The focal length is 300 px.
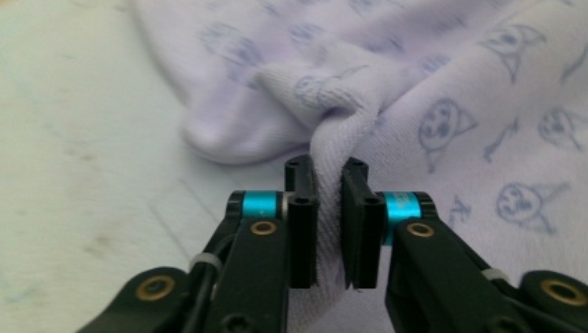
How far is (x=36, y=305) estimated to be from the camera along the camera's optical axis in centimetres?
13.4

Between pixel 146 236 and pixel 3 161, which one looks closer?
pixel 146 236

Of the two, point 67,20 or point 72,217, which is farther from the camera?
point 67,20

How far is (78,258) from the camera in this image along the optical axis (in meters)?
0.143

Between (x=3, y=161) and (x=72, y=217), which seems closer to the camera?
(x=72, y=217)

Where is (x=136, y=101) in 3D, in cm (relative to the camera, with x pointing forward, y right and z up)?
(18.9, -10.0, 4.1)

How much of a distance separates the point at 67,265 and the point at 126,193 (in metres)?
0.042

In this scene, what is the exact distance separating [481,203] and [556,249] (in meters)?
0.029

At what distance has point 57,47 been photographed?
0.224 metres

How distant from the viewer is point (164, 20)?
0.733 feet

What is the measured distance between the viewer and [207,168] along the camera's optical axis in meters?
0.161

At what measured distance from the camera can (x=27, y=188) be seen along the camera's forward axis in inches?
6.50

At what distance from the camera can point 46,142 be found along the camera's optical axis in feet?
0.590

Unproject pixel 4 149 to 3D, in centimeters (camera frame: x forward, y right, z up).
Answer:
(18.0, -17.4, 1.1)

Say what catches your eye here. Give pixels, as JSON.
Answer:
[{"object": "pale lilac cloth", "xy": [444, 90]}]

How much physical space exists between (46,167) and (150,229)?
0.081 meters

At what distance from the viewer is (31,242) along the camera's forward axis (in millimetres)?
149

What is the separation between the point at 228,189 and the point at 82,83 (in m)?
0.138
